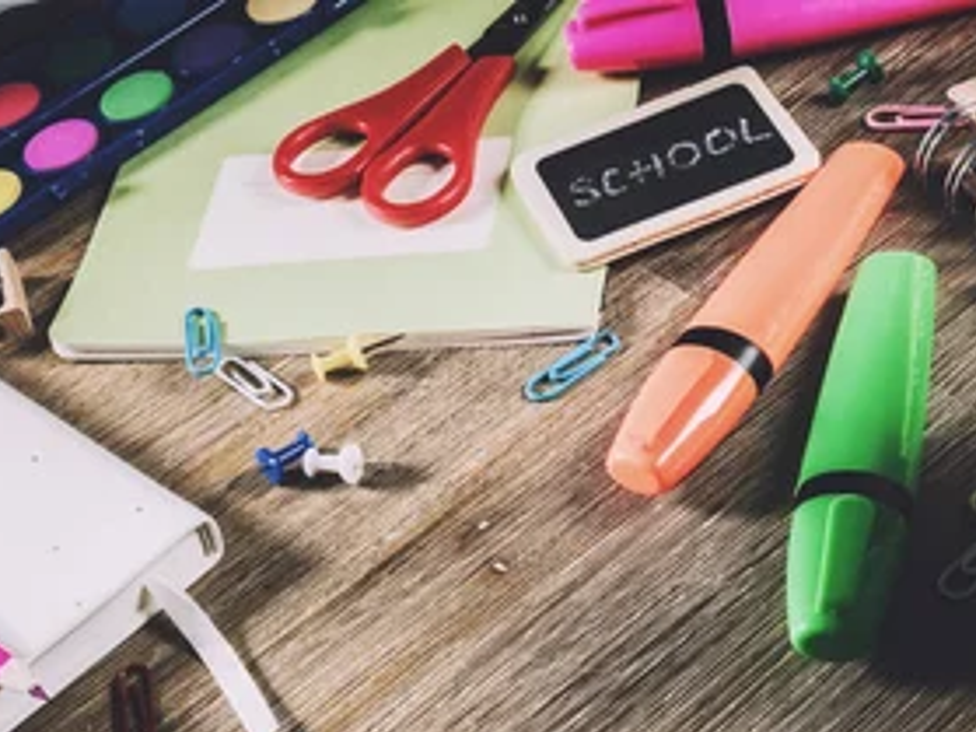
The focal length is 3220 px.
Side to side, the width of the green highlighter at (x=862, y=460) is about 2.7 cm.
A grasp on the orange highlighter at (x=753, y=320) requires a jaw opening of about 2.4 cm.
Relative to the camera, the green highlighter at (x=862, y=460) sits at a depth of 75.4 cm.
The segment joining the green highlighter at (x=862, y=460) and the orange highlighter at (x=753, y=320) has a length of 5.7 cm.
